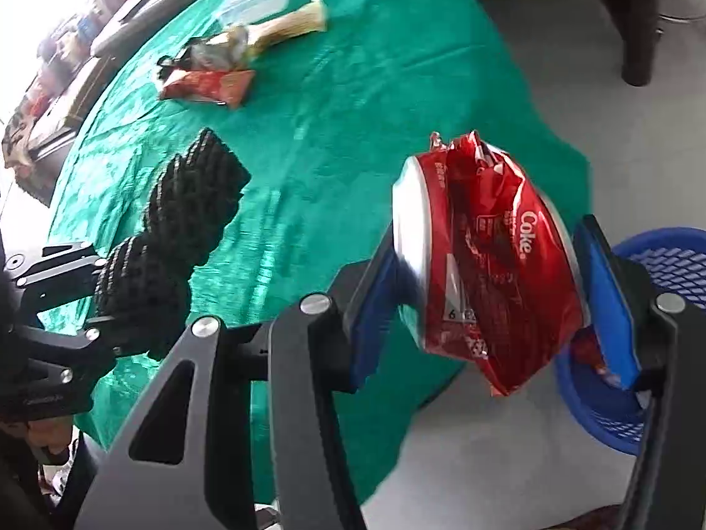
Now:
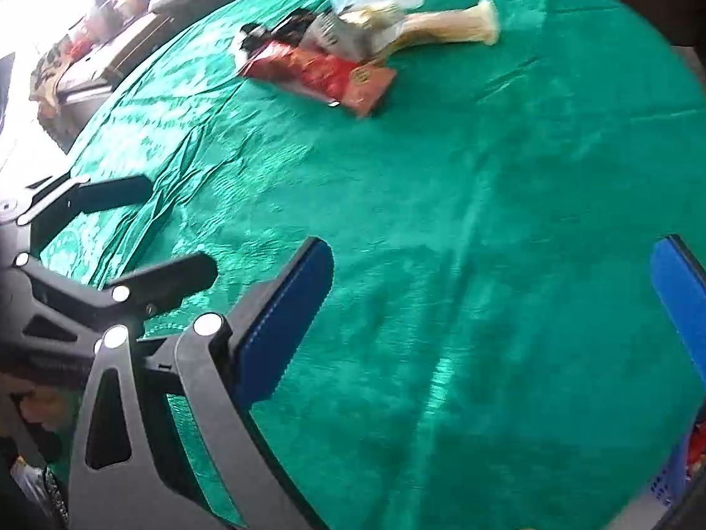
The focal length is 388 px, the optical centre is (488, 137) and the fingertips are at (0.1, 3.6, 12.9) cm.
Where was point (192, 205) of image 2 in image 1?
[142, 197]
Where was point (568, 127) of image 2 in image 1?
[359, 84]
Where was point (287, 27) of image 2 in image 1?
[185, 54]
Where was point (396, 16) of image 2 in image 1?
[242, 33]
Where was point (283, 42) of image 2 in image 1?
[182, 68]
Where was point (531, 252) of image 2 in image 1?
[319, 177]
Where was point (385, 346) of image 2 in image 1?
[240, 251]
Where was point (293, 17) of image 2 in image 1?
[187, 46]
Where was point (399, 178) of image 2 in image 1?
[253, 145]
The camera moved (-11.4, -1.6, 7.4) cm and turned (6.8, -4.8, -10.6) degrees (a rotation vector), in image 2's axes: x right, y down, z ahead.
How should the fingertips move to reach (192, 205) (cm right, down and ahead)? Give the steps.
In image 1: (142, 197)
Lens distortion: too large to triangulate
Estimated depth ~ 19.5 cm
Right of the camera ~ -19.3 cm
Down from the camera ~ 4.4 cm
Offset = (right, down, depth) - fingertips = (-19.3, 4.4, 19.5) - (0.1, 3.6, 12.9) = (-19.4, 0.8, 6.6) cm
Between the fingers? no
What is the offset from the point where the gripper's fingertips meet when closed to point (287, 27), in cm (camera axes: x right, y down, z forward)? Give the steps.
In image 1: (185, 54)
Lens distortion: too large to triangulate
Estimated depth ~ 26.5 cm
Right of the camera ~ -15.7 cm
Down from the camera ~ -8.6 cm
Offset = (right, down, depth) - fingertips = (-15.7, -8.6, 26.5) - (0.1, 3.6, 12.9) = (-15.8, -12.2, 13.6) cm
Between the fingers? no
